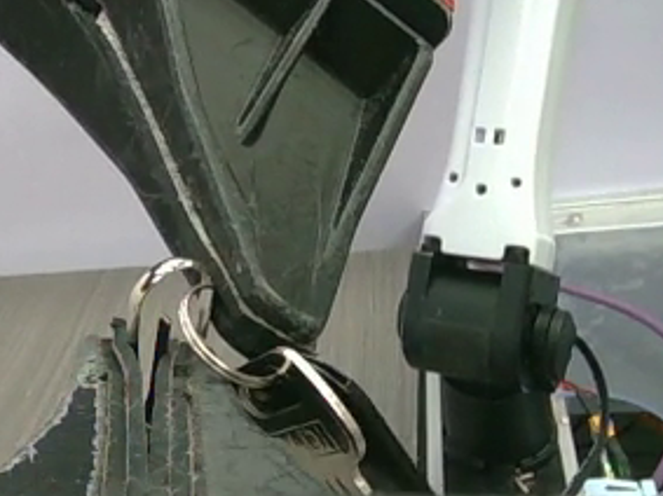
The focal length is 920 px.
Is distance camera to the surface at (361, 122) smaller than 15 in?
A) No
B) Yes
B
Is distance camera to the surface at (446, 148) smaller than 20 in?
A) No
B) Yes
A
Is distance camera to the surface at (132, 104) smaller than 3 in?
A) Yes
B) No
B
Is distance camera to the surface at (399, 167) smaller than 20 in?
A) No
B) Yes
A
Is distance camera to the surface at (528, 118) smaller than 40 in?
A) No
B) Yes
B
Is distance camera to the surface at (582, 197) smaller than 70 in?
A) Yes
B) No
A
